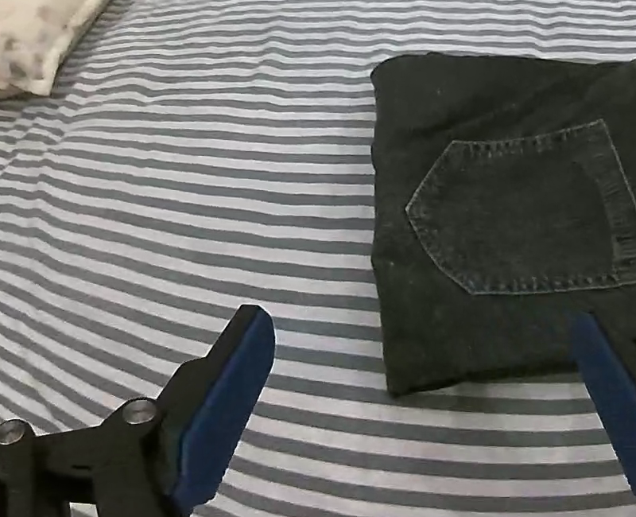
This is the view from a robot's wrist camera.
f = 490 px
What's the z-distance of the point at (491,188) from the camera in mm?
Answer: approximately 266 mm
Using depth, how far is the point at (166,215) from the point at (125,223) in mm?
Answer: approximately 36 mm
Could you estimate how far the point at (472,487) is from the camera in mm?
Answer: approximately 209 mm
Checking: how far is the point at (141,290) from my camera right now in mm?
Answer: approximately 312 mm
Is the point at (125,223) or the point at (275,436) the nearer one?
Answer: the point at (275,436)
What is the true 3D distance from the point at (472,487) to the point at (512,497) in mm?
Answer: approximately 20 mm
From the camera, how far is the point at (166,215) in mm?
Answer: approximately 340 mm
